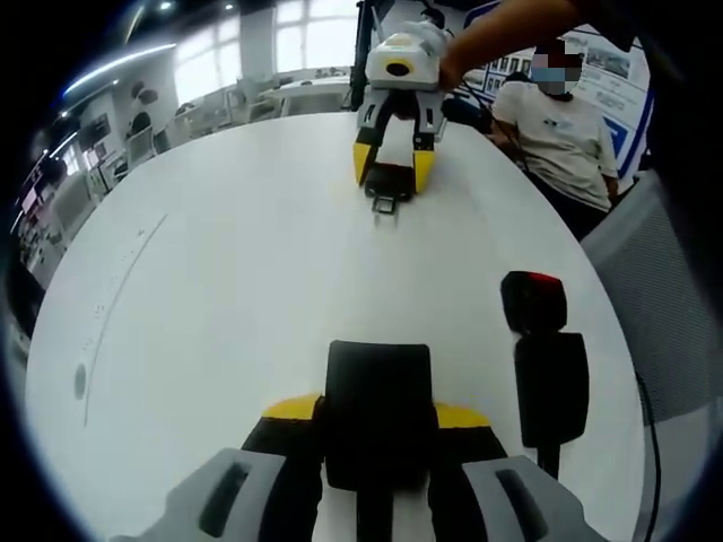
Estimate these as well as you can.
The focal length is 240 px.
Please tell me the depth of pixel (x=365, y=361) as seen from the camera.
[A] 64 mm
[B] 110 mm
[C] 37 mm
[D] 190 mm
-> B
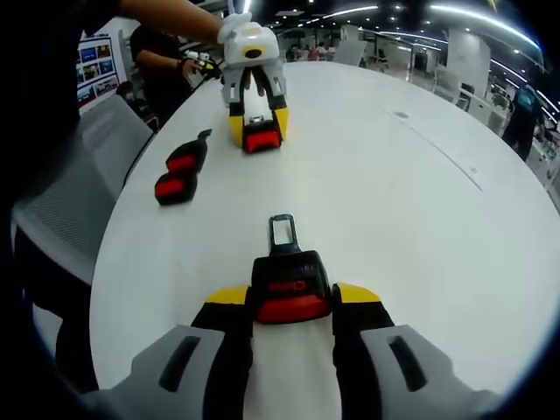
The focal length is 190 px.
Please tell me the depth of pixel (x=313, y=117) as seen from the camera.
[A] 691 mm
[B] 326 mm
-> B
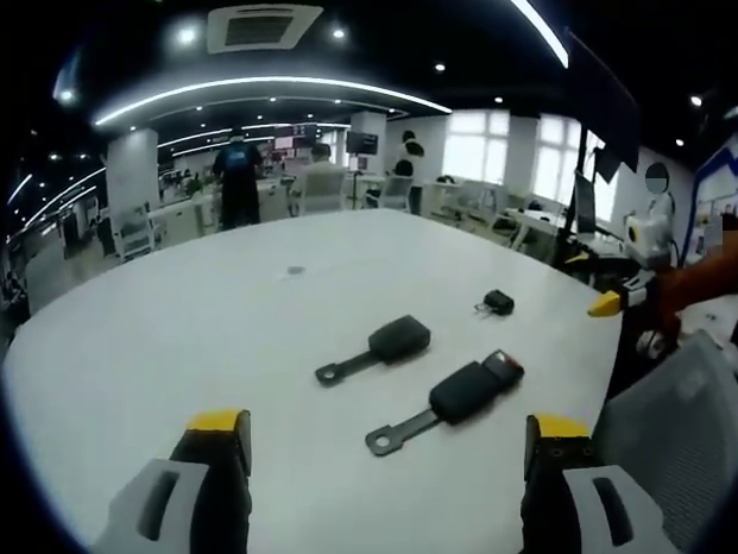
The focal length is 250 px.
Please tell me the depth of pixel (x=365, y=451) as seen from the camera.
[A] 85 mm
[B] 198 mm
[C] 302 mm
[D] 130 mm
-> B
